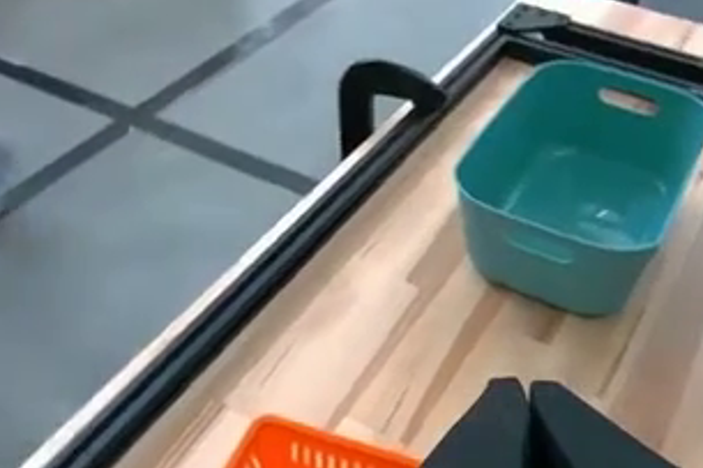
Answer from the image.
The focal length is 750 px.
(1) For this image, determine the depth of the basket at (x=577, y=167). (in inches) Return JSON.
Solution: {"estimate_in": 24.9}
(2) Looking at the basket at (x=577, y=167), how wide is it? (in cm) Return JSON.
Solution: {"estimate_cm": 16.0}
